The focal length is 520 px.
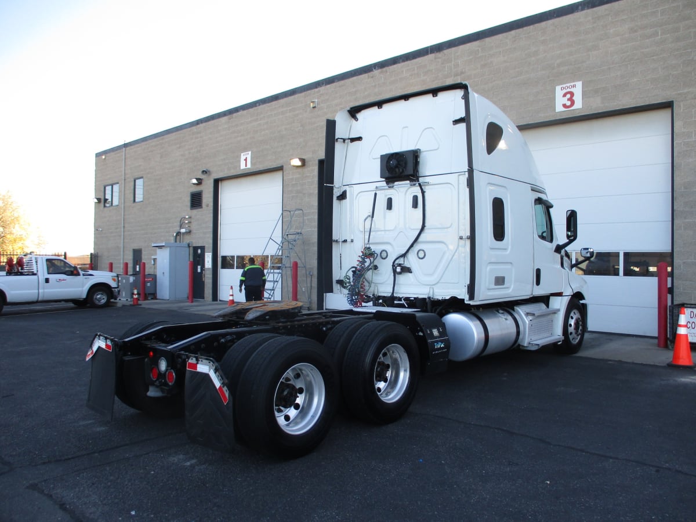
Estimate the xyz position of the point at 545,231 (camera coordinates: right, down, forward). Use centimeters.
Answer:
(308, -47, 804)

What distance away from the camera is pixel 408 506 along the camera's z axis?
3.38 meters

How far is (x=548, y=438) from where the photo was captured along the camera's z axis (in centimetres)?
468

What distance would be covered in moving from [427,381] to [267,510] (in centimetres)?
393

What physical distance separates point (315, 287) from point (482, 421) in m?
11.3

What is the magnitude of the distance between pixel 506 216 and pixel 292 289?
9.96 metres

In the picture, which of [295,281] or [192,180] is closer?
[295,281]

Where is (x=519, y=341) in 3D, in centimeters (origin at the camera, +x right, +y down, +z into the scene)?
(243, 115, 731)

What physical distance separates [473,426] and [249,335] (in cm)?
233

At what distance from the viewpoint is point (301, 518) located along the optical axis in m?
3.23

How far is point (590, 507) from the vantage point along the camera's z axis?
337 centimetres

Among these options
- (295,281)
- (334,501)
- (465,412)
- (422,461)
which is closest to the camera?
(334,501)

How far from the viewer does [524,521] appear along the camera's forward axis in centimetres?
319

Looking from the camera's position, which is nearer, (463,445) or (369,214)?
(463,445)

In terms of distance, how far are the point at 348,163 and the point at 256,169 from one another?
36.6 ft

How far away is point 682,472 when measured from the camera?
3930 millimetres

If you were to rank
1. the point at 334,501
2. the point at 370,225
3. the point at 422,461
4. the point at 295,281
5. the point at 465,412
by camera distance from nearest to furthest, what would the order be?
the point at 334,501, the point at 422,461, the point at 465,412, the point at 370,225, the point at 295,281

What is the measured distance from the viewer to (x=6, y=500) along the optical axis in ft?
11.4

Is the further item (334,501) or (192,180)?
(192,180)

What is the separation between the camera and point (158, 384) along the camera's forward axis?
4449mm

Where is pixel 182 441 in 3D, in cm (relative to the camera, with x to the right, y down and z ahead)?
(-149, 163, 466)

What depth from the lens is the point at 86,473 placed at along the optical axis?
390 centimetres

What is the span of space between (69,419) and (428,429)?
11.8 feet
